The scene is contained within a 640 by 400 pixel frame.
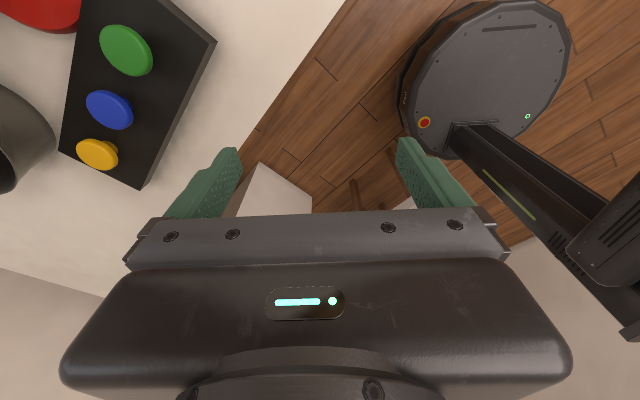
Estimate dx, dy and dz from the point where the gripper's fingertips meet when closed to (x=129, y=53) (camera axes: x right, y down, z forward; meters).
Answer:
(-0.242, -0.156, 0.129)

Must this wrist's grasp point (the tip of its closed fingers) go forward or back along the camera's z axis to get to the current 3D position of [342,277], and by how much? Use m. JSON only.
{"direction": "back", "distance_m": 0.102}

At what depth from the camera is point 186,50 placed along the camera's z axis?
317 millimetres

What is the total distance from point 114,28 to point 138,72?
1.87 inches

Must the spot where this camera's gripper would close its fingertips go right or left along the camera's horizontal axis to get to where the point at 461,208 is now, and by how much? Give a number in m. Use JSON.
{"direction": "right", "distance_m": 0.050}

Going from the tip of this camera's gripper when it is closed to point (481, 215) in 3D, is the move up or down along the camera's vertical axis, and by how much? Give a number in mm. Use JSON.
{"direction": "down", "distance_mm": 38}

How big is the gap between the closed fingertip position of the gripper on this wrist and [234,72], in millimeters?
301

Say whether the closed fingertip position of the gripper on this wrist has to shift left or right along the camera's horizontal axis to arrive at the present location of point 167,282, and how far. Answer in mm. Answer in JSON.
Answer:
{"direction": "left", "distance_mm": 39}

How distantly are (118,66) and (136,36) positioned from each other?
0.163 feet

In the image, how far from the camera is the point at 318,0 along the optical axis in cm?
31.0

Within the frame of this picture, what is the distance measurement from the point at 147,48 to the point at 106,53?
0.05m

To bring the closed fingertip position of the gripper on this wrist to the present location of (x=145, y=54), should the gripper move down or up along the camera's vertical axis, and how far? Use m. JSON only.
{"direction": "up", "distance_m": 0.156}

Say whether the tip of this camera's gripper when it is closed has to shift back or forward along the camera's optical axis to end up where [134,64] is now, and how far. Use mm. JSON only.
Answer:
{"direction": "forward", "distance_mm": 137}

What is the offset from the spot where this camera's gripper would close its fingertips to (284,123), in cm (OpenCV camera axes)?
(-18.1, -36.3, 100.6)

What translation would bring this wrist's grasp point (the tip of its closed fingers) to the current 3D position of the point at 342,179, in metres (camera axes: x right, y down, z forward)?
(0.140, -0.093, 1.224)

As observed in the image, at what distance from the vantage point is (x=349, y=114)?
1.14m

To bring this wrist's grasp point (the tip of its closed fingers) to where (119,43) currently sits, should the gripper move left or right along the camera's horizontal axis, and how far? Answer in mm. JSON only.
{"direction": "left", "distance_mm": 249}

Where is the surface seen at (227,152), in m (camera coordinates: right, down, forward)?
(-0.061, -0.032, 0.150)

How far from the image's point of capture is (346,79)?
3.401 ft

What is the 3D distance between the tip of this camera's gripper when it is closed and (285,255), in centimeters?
10.7
